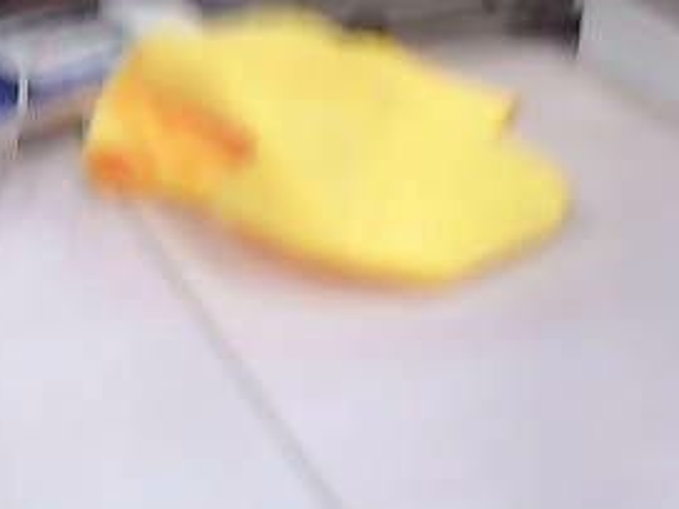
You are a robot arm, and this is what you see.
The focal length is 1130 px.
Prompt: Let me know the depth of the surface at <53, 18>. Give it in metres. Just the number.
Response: 0.633

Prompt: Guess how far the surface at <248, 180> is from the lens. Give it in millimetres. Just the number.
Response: 468

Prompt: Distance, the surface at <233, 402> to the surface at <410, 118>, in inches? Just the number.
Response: 7.6

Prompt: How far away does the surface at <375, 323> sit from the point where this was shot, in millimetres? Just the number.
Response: 439

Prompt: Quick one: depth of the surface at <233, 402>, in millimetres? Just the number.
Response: 387

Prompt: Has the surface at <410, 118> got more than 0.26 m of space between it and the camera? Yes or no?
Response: yes

